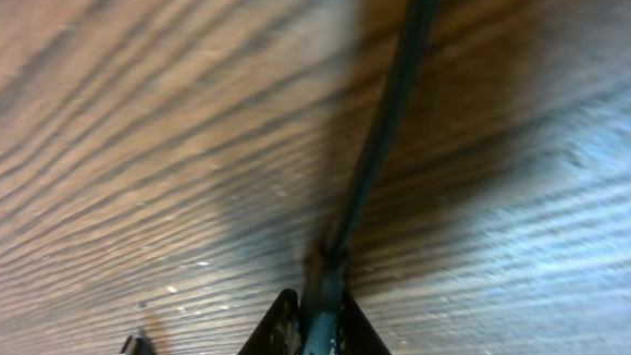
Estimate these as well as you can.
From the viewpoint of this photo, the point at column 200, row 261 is 4.2 in away.
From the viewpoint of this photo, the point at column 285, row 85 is 2.6 in away.
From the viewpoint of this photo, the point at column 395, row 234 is 3.1 in away.
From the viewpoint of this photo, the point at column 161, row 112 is 3.1 in away.
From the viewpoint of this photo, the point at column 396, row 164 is 2.7 in away.
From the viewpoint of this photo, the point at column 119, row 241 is 4.4 in away.
